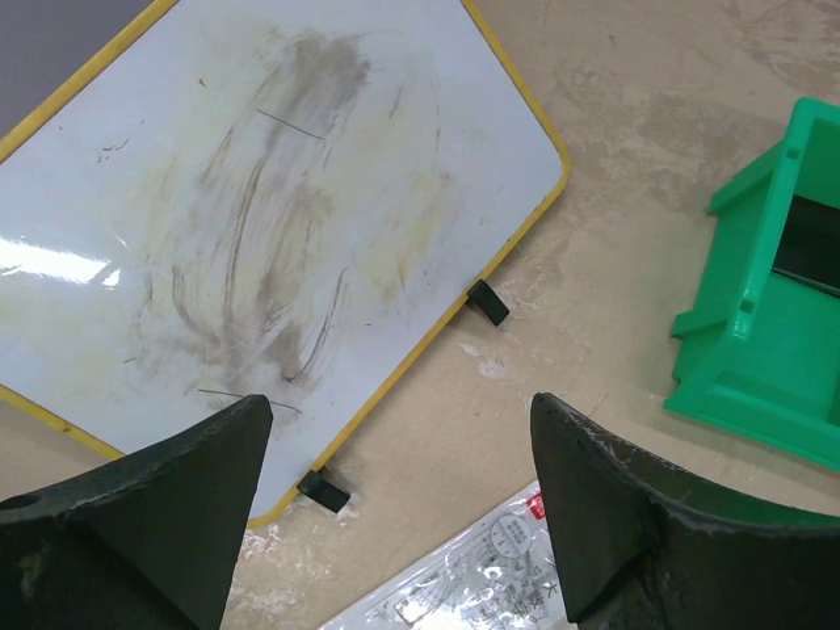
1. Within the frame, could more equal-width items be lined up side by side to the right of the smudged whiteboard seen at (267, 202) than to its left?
Yes
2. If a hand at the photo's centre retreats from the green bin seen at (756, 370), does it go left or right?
Left
